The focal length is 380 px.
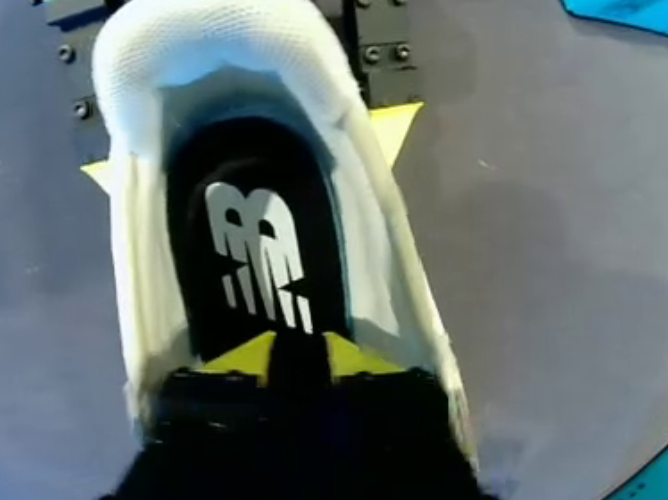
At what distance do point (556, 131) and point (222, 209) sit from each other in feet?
0.613

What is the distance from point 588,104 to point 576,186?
0.056 metres

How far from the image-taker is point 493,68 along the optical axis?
0.572ft

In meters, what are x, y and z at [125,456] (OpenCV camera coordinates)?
(-0.112, 0.122, 0.166)

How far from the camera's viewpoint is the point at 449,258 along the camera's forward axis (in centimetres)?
17.9

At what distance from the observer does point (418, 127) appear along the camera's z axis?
171 mm

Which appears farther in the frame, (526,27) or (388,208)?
(526,27)

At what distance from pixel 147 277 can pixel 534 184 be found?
0.619 ft

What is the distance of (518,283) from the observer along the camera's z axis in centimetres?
18.6

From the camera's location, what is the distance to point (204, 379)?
0.088m

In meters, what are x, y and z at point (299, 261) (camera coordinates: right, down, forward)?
(-0.011, 0.004, 0.116)

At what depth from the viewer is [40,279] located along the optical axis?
0.152 meters

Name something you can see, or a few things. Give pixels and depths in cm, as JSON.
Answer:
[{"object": "black insole", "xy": [250, 241], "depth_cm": 11.4}]

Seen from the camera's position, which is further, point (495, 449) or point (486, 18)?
point (495, 449)

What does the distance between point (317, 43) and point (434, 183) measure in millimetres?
125

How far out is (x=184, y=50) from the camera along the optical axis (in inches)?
2.15

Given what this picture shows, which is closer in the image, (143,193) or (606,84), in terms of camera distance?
(143,193)

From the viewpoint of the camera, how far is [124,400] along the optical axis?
16.3cm
